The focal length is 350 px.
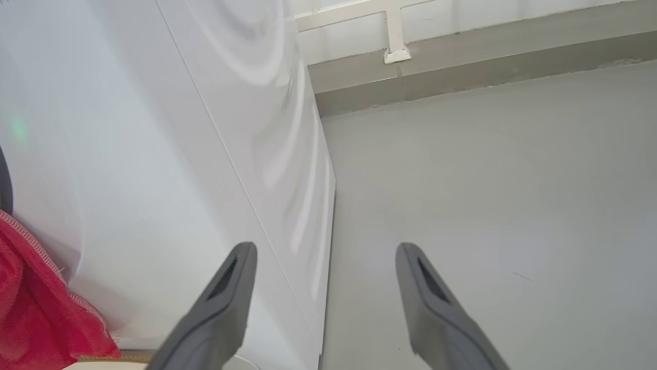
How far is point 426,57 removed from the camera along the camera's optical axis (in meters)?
0.94

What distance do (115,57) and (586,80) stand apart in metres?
0.93

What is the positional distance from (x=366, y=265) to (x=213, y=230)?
34.7cm

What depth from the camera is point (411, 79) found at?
0.88 m

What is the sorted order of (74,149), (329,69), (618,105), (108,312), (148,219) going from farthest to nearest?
(329,69) > (618,105) > (108,312) > (148,219) > (74,149)

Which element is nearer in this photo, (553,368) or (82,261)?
(82,261)

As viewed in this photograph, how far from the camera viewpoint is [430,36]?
1019 mm

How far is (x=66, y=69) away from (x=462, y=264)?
49.3 cm

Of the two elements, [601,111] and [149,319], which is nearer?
[149,319]

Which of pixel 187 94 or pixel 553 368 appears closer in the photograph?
pixel 187 94

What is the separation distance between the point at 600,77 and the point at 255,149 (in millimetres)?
830

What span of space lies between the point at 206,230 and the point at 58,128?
10.4 cm

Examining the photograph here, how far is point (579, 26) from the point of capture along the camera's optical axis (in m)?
0.88

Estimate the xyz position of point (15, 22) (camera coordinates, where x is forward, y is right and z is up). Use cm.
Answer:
(15.7, -14.8, 7.7)

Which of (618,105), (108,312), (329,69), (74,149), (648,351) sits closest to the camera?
(74,149)

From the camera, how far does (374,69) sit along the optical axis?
3.057 feet

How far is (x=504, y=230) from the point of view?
534 millimetres

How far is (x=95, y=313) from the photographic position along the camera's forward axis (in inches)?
11.81

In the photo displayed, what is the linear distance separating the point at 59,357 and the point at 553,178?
68.9 cm

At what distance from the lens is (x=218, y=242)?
0.24m

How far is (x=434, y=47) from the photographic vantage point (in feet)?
3.19

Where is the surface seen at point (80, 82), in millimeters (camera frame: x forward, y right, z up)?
(175, -127, 53)

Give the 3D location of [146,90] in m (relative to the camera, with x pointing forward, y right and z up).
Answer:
(0.180, -0.095, 0.049)
